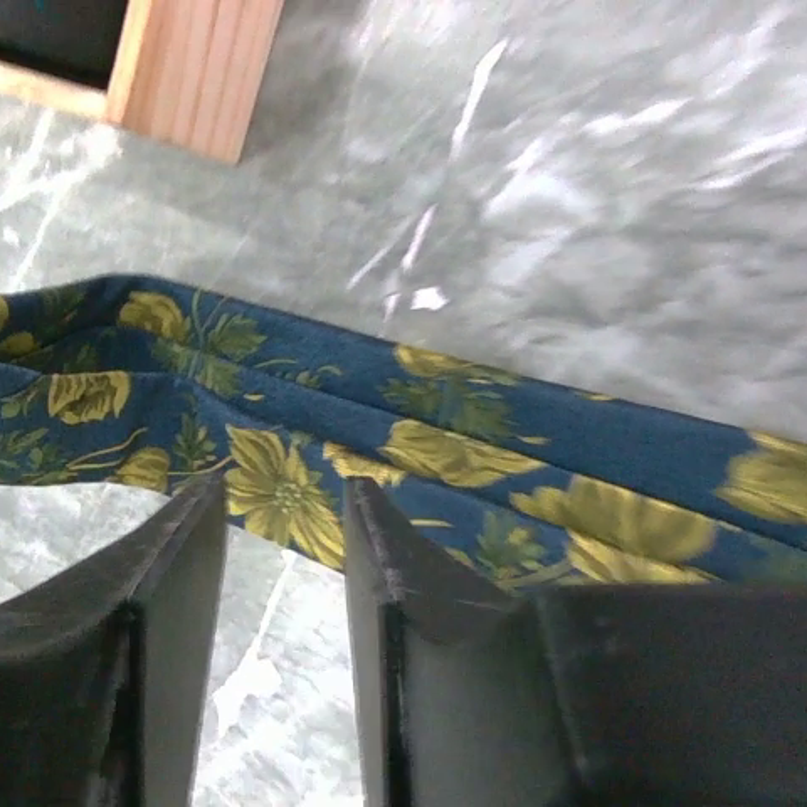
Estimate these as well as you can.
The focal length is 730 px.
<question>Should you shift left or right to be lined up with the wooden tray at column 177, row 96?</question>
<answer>Left.</answer>
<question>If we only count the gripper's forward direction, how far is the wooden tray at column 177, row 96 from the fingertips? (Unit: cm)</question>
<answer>9.1 centimetres.</answer>
